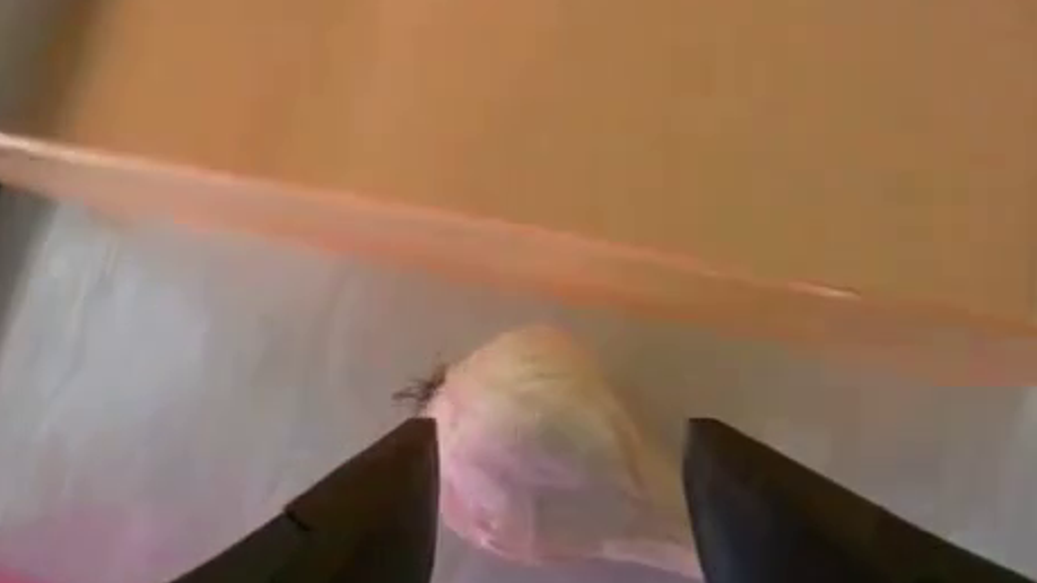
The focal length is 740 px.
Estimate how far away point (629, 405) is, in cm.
14.9
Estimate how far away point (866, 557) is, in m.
0.065
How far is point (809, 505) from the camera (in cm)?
7.6
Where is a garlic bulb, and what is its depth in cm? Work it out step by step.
Position in the image: (538, 448)
Opposite edges: (530, 326), (572, 562)
Span in pixels = sqrt((572 - 530)^2 + (562 - 326)^2) = 240 px
Physical span ≈ 4.6 cm
Depth = focal length * physical span / span in pixels = 740 * 4.6 / 240 = 14.2 cm
